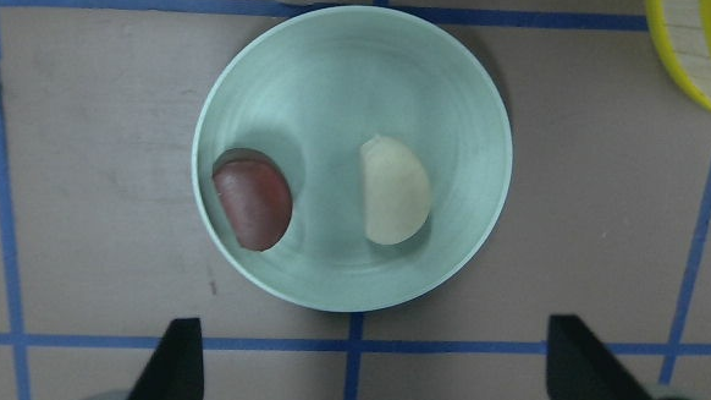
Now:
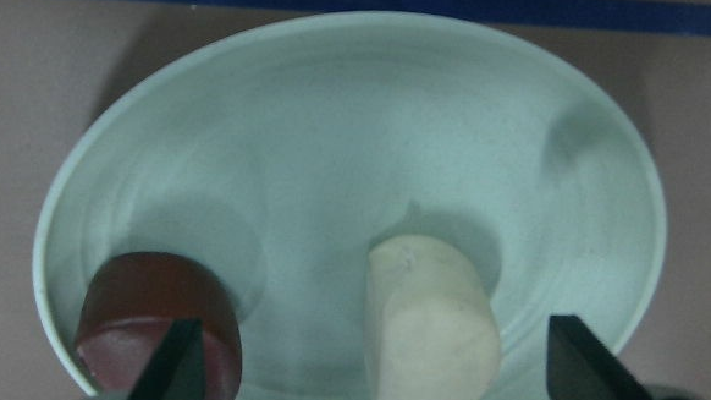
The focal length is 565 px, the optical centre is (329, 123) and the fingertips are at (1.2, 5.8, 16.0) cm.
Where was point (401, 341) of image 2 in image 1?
[374, 174]
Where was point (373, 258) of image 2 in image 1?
[361, 149]
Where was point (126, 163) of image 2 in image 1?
[238, 94]
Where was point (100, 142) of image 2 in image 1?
[230, 75]
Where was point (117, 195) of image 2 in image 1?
[231, 113]
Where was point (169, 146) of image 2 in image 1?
[258, 86]
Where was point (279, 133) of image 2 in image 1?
[311, 81]
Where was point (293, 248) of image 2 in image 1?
[320, 151]
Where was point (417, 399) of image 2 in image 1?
[386, 216]
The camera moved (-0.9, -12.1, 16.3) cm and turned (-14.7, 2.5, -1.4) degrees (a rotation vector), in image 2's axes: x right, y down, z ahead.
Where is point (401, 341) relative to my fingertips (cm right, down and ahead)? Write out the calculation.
Match in image 1: (374, 174)
Lens distortion: small
Corrected for the turn = (374, 174) rotated by (14.7, -2.5, 1.4) degrees = (350, 29)
Disparity in y = 29 - 341 = -312 px
Pixels from centre = 29 - 123 = -94 px
Depth = (focal length × move down - pixels from centre × move ahead) / disparity = (565 × (-12.1) - (-94) × 16.3) / (-312) = (-6836.5 - (-1532.2)) / (-312) = -5304.3 / (-312) = 17.0 cm
Right of the camera = (x - centre x) × depth / focal length = (401 - 329) × 17.0 / 565 = 2.2 cm
Down from the camera = (y - centre y) × depth / focal length = (341 - 123) × 17.0 / 565 = 6.6 cm
Offset = (right, down, depth) - fingertips = (2.2, 6.6, 17.0) - (1.2, 5.8, 16.0) = (1.0, 0.8, 1.0) cm
Would the fingertips close on that exact spot? maybe
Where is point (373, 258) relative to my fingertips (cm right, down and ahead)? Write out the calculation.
Match in image 1: (361, 149)
Lens distortion: small
Corrected for the turn = (361, 149) rotated by (14.7, -2.5, 1.4) degrees = (338, 3)
Disparity in y = 3 - 258 = -255 px
Pixels from centre = 3 - 123 = -120 px
Depth = (focal length × move down - pixels from centre × move ahead) / disparity = (565 × (-12.1) - (-120) × 16.3) / (-255) = (-6836.5 - (-1956)) / (-255) = -4880.5 / (-255) = 19.1 cm
Right of the camera = (x - centre x) × depth / focal length = (373 - 329) × 19.1 / 565 = 1.5 cm
Down from the camera = (y - centre y) × depth / focal length = (258 - 123) × 19.1 / 565 = 4.6 cm
Offset = (right, down, depth) - fingertips = (1.5, 4.6, 19.1) - (1.2, 5.8, 16.0) = (0.3, -1.2, 3.1) cm
Would the fingertips close on that exact spot? no
